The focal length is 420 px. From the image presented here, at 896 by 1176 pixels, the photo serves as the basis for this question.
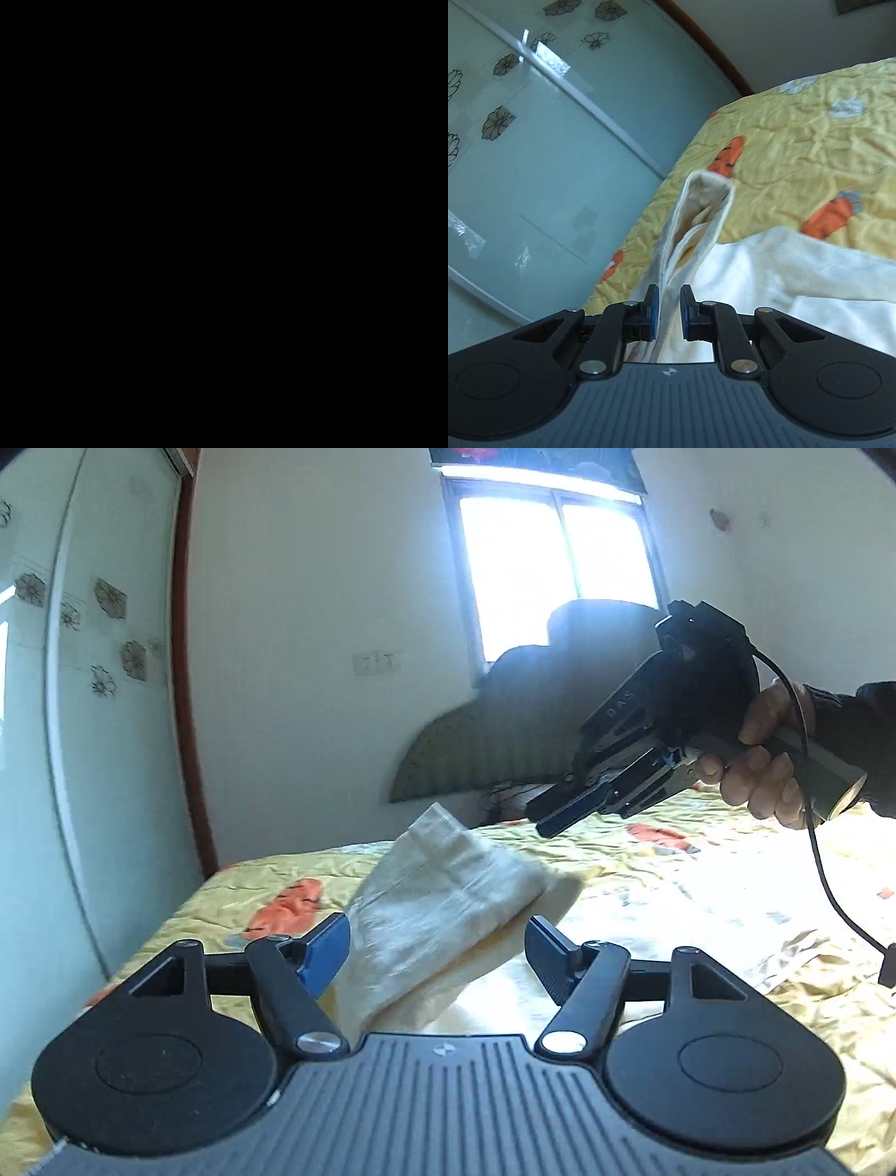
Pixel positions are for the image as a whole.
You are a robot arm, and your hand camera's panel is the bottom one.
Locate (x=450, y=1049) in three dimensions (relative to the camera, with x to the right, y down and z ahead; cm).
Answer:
(0.1, 3.6, 6.0)

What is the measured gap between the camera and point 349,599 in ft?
4.71

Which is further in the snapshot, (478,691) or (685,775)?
(478,691)

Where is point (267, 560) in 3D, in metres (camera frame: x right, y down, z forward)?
(-0.704, -1.062, 1.336)

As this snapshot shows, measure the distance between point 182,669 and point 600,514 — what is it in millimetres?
2096

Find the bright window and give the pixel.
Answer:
(560, 571)

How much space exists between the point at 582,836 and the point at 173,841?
4.218 feet

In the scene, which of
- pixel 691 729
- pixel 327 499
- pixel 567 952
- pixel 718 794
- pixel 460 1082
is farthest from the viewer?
pixel 327 499

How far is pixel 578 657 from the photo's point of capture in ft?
5.27

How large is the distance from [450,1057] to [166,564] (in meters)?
1.88

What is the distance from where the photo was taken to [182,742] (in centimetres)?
135.2

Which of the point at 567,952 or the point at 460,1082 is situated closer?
the point at 460,1082

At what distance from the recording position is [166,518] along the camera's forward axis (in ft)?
3.50

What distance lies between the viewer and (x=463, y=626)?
1.53 meters

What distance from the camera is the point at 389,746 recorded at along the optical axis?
1565 millimetres

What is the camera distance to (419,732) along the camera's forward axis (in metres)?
1.57

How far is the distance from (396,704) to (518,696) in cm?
48.2

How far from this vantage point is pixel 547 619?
5.203 feet
